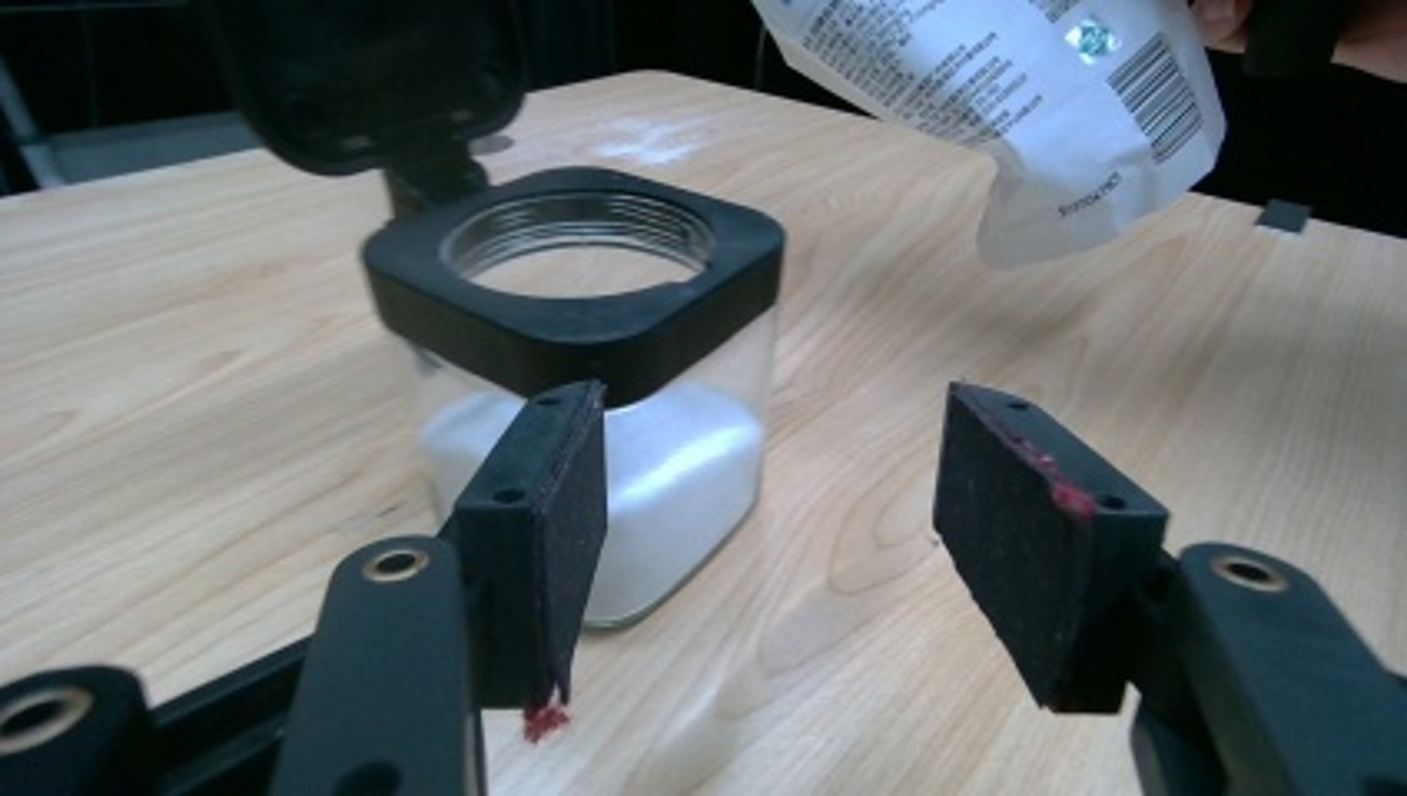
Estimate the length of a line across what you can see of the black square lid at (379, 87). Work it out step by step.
Actual size ~ 7.0 cm
Edges: (230, 87), (525, 87)
Size in the image = 525 - 230 = 295 px
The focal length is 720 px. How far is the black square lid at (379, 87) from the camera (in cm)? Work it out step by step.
Depth = focal length * actual size / size in the image = 720 * 7.0 / 295 = 17.1 cm
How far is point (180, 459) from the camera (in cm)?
21.3
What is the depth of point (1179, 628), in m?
0.06
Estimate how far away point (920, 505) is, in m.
0.21
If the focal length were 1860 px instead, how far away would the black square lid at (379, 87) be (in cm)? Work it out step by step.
Depth = focal length * actual size / size in the image = 1860 * 7.0 / 295 = 44.1 cm
